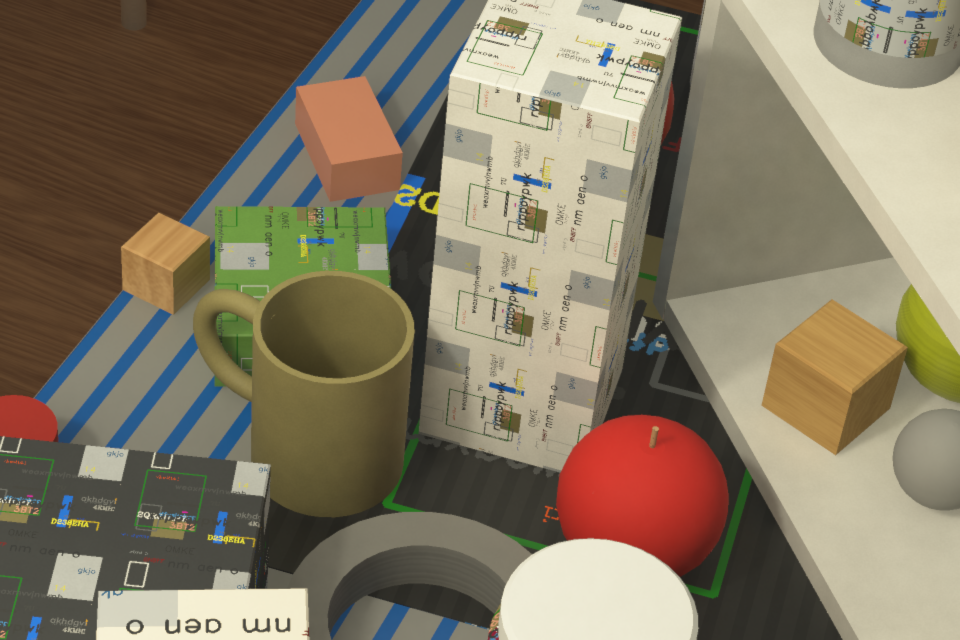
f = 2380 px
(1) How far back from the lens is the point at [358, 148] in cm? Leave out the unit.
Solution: 113.6
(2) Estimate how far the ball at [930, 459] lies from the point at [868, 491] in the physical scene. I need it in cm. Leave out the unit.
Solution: 4.1
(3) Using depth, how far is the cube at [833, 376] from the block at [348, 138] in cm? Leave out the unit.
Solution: 27.4
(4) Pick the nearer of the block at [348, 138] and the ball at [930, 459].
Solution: ball
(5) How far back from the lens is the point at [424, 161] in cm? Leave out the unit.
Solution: 116.8
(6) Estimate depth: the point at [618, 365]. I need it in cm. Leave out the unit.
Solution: 105.1
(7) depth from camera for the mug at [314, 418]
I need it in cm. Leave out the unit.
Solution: 95.7
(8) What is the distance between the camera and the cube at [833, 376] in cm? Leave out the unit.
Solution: 100.7
